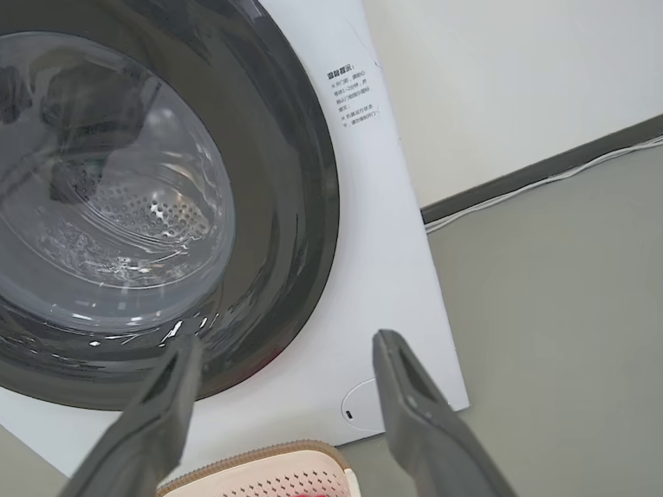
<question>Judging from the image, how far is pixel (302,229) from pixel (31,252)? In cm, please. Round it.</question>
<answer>Approx. 31 centimeters.</answer>
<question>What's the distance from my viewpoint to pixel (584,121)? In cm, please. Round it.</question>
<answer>Approx. 76 centimeters.</answer>
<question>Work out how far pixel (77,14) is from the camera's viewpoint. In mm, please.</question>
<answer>Approx. 286 millimeters.</answer>
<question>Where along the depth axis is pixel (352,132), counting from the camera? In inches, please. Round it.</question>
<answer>Approx. 14 inches.</answer>
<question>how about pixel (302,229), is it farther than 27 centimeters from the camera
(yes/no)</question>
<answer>Yes.</answer>
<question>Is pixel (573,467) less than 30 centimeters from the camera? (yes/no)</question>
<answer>No.</answer>
